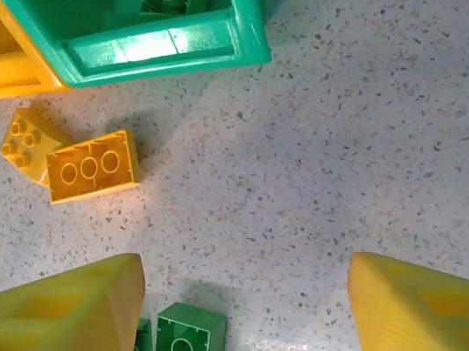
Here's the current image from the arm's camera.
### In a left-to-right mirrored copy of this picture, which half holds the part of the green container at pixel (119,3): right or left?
Right

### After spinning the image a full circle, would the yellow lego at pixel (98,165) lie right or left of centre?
Left

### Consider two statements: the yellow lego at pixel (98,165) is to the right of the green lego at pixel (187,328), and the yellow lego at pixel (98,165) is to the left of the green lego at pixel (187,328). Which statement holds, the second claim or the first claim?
The second claim

